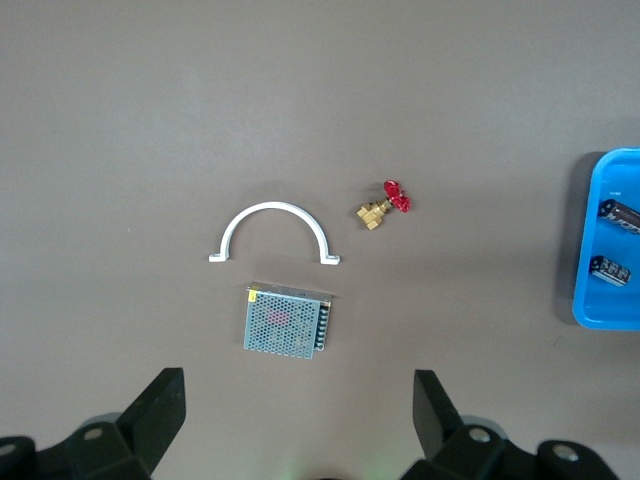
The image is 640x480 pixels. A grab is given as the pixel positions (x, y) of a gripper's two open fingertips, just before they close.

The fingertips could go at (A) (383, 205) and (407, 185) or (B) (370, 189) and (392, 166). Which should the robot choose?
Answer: A

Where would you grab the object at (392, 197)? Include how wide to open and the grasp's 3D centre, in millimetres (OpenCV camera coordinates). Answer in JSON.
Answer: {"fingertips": [[383, 203], [407, 187]], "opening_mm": 42, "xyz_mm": [105, -72, 567]}

